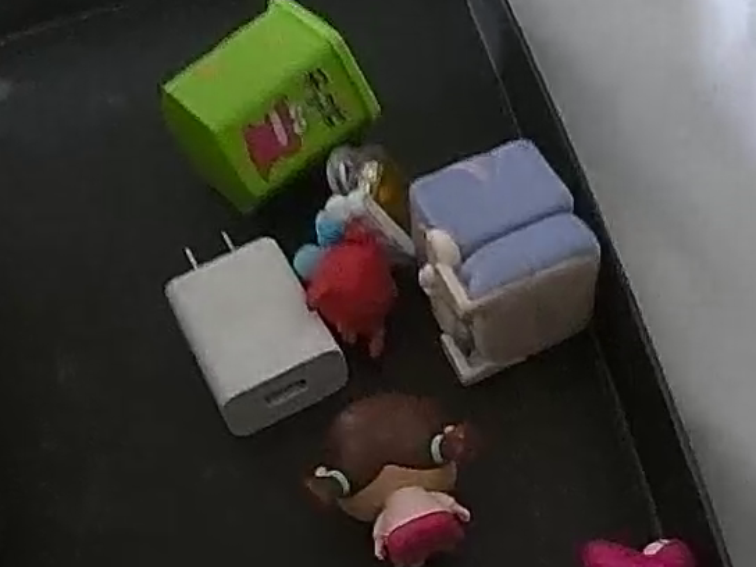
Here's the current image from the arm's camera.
If a gradient fades the image to black at its bottom edge, which of the green toy house at x=280, y=89 or the brown-haired doll at x=396, y=452 would be dimmed more? -> the brown-haired doll
Which direction, left or right, would the brown-haired doll at x=396, y=452 need to go to end up on the other side of the white charger at x=273, y=359 as seen by the camera? -> left
Which side of the black tray at x=134, y=541 do I nudge, right or left, so it ends up farther from the middle of the image? -> right
Pulling a string tight with the brown-haired doll at x=396, y=452 as the anchor and the green toy house at x=280, y=89 as the far end, which way does it stretch in the image, right or left? -> left
